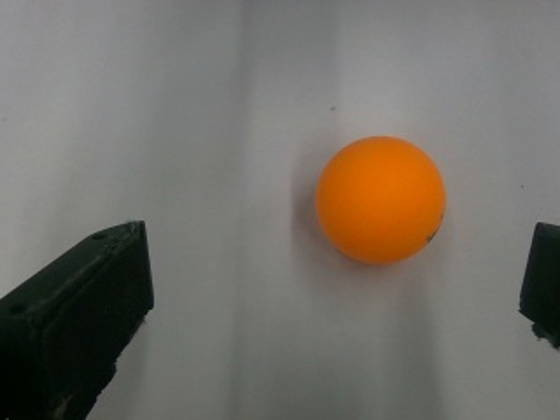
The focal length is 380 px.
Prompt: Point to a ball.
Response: x=380, y=200

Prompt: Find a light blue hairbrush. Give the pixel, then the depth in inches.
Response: not visible

